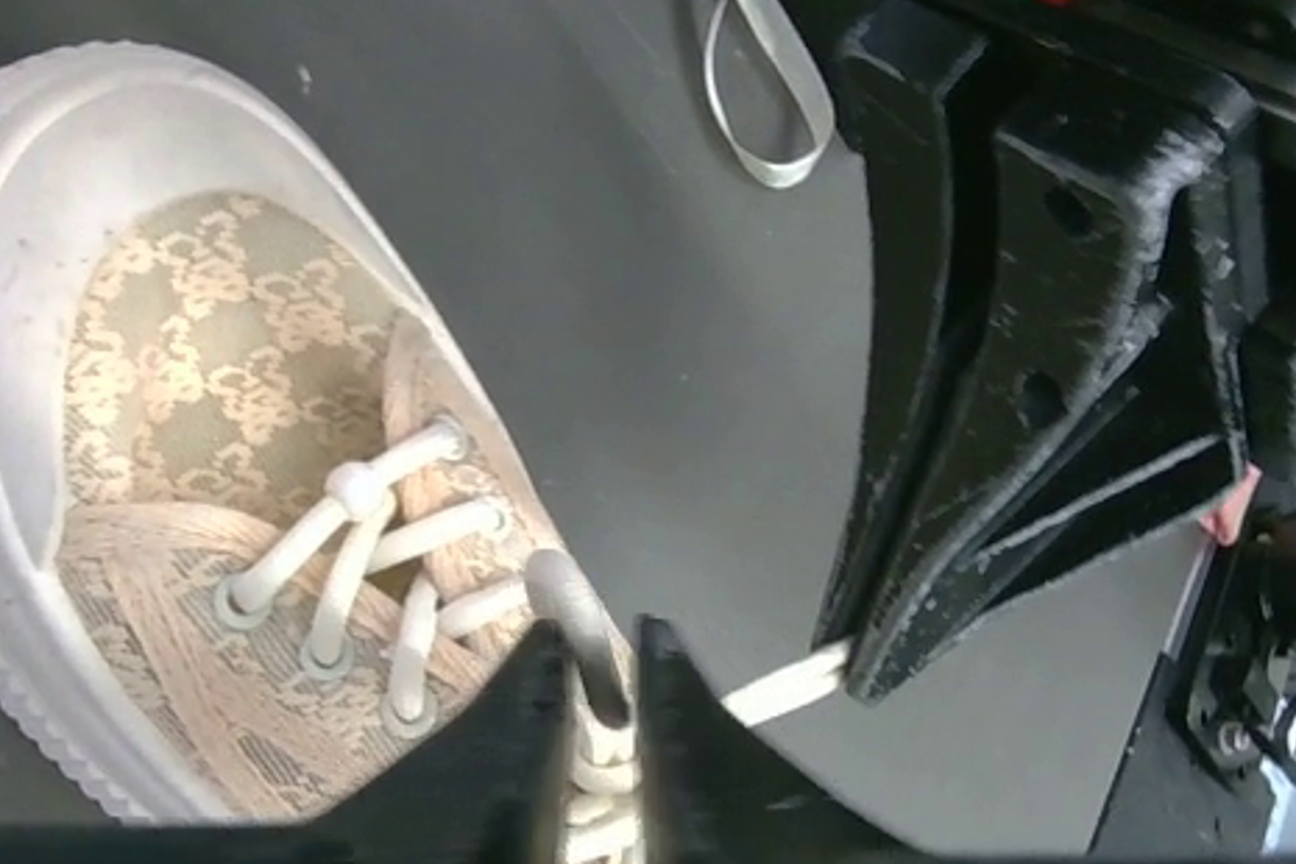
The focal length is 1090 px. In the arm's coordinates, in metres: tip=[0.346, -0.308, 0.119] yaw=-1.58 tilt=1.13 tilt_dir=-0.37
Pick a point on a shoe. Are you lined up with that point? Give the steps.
Shoe: at (216, 511)
Spot straight below the gripper: (453, 649)
Gap right in the image ~ -0.038 m
Gap up in the image ~ 0.021 m
Image right, in the arm's axes = (cos(yaw), sin(yaw)) = (cos(-1.58), sin(-1.58)) = (-0.009, -1.000)
Image up, in the arm's axes = (-sin(yaw), cos(yaw)) = (1.000, -0.009)
Move = gap right * image right + gap up * image up = -0.038 * (-0.009, -1.000) + 0.021 * (1.000, -0.009) = (0.021, 0.038) m
New position = tip + move = (0.346, -0.308) + (0.021, 0.038) = (0.367, -0.270) m
Distance to move = sqrt(0.021**2 + 0.038**2) = 0.043 m
Lined up (within 0.02 m)? 0.043 >= 0.02, so no
